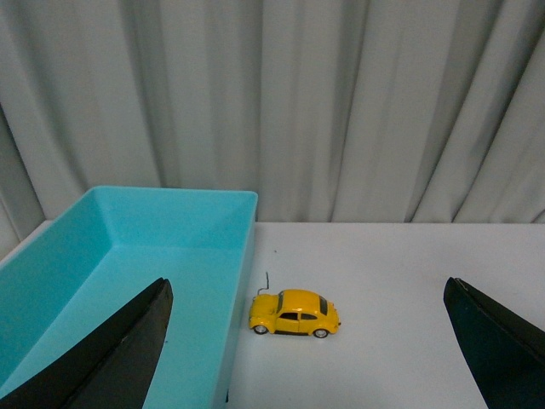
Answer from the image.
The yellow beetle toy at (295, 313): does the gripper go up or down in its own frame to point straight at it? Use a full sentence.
For pointing at the yellow beetle toy at (295, 313), the required vertical shift in gripper coordinates is down.
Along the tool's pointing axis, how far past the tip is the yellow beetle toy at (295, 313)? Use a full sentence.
Counting only the direction the gripper points, the yellow beetle toy at (295, 313) is ahead of the jaw tips by 7.6 in.
